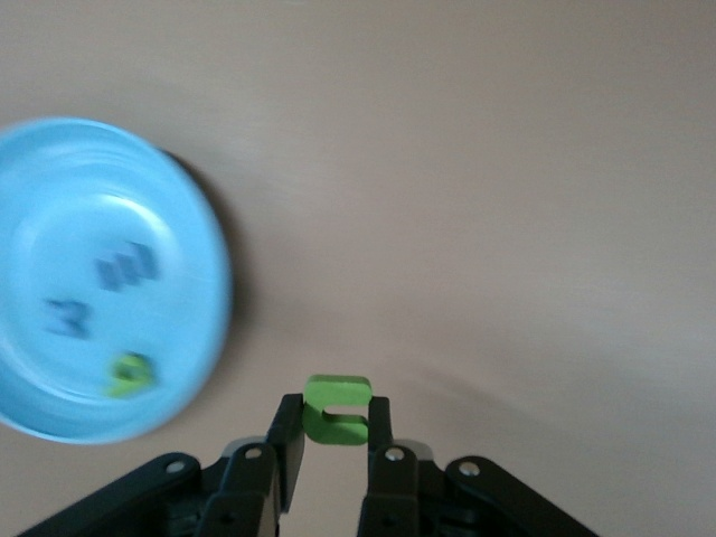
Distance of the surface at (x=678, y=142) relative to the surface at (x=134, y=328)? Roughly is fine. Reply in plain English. Taking depth into account, the surface at (x=134, y=328) and the surface at (x=678, y=142) are 34 centimetres apart.
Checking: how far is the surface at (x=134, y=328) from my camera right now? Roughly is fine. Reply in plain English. Along the camera's viewing axis, the surface at (x=134, y=328) is 28 centimetres out.
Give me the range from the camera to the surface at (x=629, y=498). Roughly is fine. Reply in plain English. The estimated depth of the surface at (x=629, y=498) from the camera is 26 centimetres.
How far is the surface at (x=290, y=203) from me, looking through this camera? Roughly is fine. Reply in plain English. Seen from the camera, the surface at (x=290, y=203) lies at a depth of 27 centimetres.
